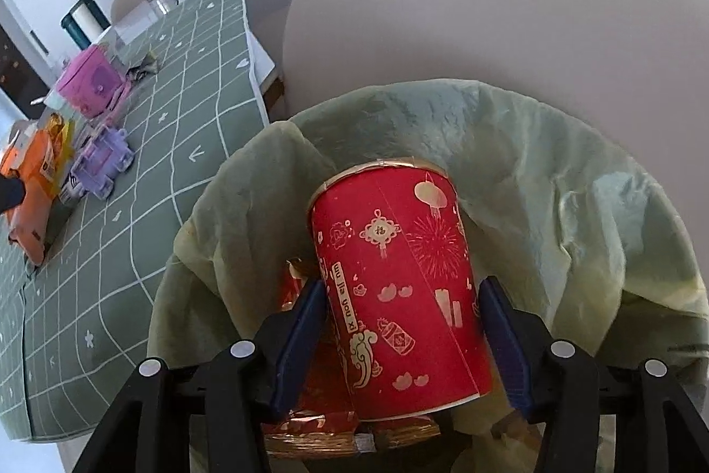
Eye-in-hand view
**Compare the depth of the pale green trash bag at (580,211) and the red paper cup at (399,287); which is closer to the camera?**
The red paper cup.

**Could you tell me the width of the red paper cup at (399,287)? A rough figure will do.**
5 cm.

